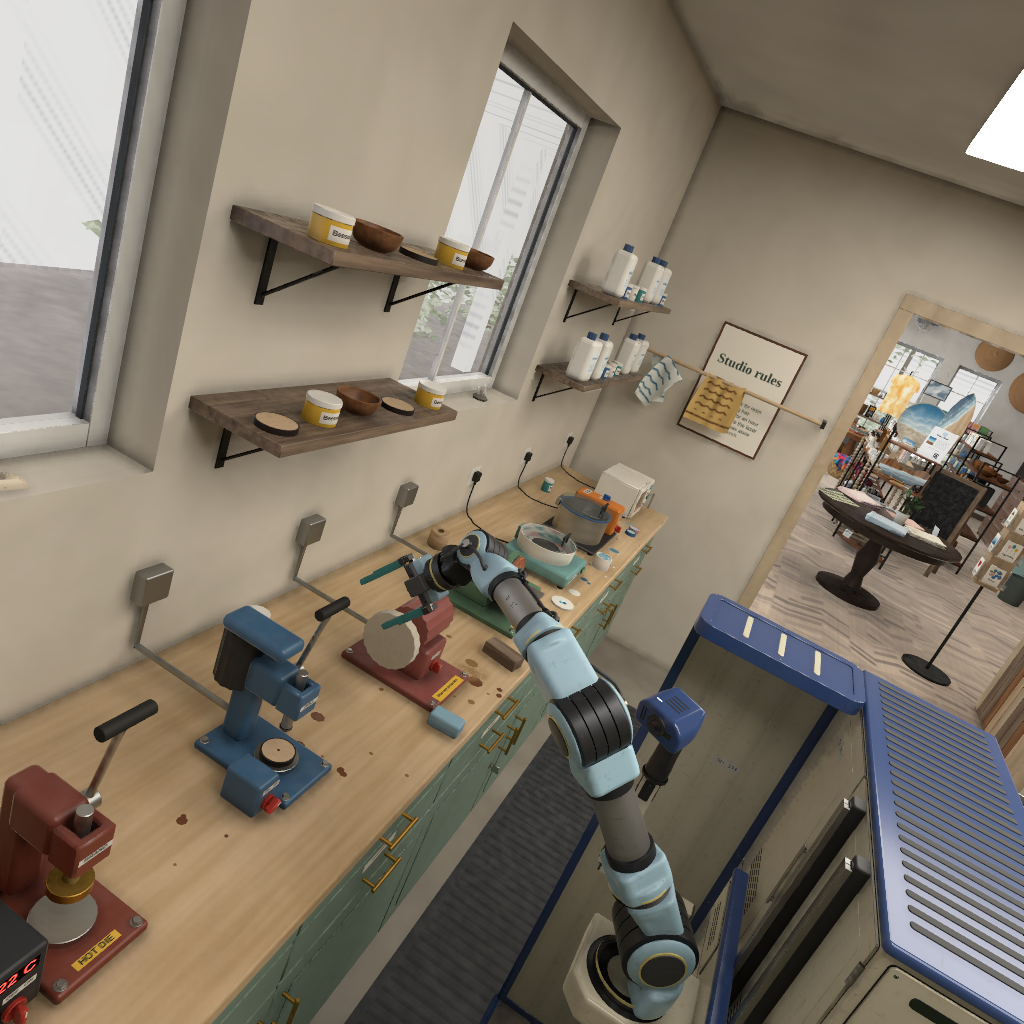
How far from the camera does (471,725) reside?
1845 mm

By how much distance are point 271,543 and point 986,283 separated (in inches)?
131.00

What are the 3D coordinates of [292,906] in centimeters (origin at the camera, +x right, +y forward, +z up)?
(-36.2, 125.1, -65.1)

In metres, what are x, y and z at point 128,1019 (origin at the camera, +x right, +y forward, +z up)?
(-0.516, 1.019, -0.683)

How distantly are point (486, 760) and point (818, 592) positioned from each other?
5.131m

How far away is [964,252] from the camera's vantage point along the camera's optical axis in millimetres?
3426

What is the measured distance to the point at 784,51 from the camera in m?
2.584

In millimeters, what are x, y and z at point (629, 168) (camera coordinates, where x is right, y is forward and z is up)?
(455, 2936, 1331)

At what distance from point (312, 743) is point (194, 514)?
539mm

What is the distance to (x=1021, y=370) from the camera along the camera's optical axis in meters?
13.401

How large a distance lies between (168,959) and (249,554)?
0.917 meters

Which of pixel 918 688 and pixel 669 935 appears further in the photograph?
pixel 918 688

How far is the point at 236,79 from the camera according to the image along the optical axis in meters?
1.173

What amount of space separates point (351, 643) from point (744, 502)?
266.8 cm

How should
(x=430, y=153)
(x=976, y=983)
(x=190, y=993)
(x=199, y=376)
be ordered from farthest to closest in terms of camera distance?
(x=430, y=153), (x=199, y=376), (x=190, y=993), (x=976, y=983)

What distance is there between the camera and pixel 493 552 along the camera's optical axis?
126.9cm

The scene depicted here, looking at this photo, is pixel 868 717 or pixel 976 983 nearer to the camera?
pixel 976 983

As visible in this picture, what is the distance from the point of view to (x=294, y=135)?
133.2 cm

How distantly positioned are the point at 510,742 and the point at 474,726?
697 millimetres

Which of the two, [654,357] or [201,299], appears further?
[654,357]

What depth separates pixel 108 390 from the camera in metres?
1.385

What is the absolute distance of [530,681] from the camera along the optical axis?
8.172ft

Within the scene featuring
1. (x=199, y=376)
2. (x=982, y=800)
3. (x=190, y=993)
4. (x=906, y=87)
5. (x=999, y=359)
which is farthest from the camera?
(x=999, y=359)
